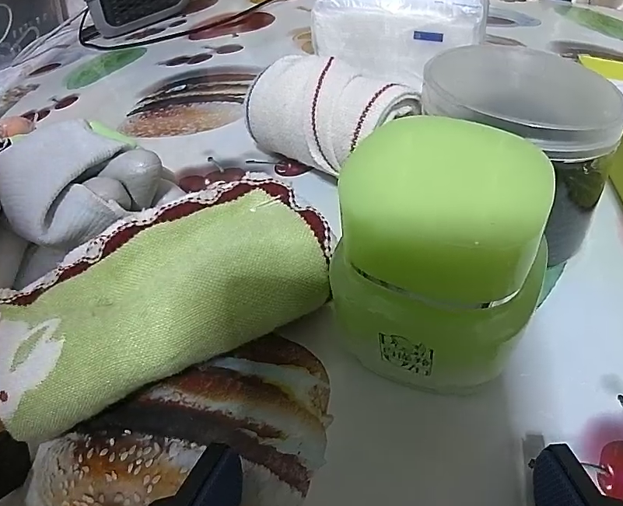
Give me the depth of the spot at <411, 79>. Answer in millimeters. 235 millimeters.
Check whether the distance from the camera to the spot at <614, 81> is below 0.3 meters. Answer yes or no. Yes.
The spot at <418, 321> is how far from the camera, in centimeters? 10 centimeters.
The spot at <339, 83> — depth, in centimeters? 18 centimeters.
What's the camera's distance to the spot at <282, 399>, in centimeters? 13 centimeters.
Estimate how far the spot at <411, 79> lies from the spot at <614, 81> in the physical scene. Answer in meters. 0.12 meters.
